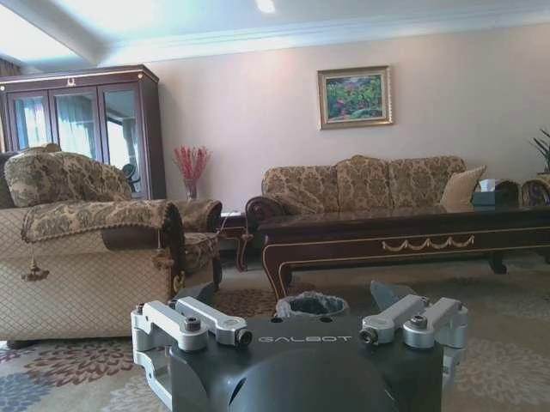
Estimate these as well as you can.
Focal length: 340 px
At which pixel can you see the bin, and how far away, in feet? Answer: (x=310, y=303), 4.1 ft
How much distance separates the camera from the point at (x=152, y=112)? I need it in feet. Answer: 11.5 ft
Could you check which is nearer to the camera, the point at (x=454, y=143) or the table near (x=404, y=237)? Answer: the table near (x=404, y=237)
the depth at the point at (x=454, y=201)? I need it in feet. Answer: 9.8 ft
